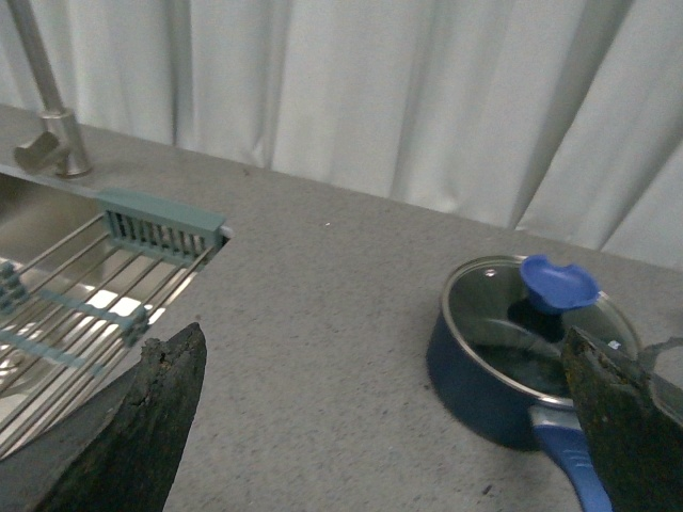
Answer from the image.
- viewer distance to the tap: 604 mm
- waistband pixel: not in this picture
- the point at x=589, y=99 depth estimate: 503 mm
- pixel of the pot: x=487, y=389
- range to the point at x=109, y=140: 761 mm
